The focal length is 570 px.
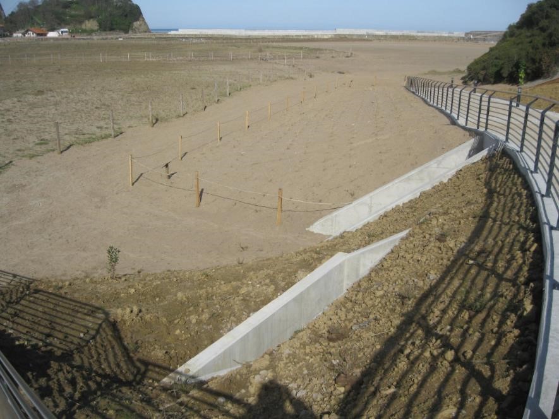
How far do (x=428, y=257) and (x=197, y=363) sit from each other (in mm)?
3672

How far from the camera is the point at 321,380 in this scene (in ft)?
21.7

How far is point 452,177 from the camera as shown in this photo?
12.8 metres

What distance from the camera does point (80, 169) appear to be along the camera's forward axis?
21.0 meters

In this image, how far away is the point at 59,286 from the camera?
37.0 ft

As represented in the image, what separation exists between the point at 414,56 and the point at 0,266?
72358 mm

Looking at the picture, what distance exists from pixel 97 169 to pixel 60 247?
719 cm

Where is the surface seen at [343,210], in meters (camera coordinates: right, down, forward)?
(1.63, 0.02, 14.27)

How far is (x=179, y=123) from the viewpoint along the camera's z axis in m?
28.9

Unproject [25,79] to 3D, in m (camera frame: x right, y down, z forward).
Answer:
(-18.60, -9.55, 41.41)

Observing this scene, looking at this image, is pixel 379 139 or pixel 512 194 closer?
pixel 512 194

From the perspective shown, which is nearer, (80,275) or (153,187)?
(80,275)

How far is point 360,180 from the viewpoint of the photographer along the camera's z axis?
55.2 feet

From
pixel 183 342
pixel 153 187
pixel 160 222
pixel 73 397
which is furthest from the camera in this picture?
pixel 153 187

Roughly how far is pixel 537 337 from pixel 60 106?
3105 cm

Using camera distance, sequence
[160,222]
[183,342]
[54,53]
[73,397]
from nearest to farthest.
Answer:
[73,397] < [183,342] < [160,222] < [54,53]

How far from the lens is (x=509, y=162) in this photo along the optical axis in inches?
447

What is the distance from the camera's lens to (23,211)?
16812mm

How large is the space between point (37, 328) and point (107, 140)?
57.0ft

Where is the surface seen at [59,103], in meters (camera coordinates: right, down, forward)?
(-12.71, -6.14, 32.59)

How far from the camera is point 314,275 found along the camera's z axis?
340 inches

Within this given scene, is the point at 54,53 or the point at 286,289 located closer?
the point at 286,289

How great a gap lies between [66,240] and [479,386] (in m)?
12.0
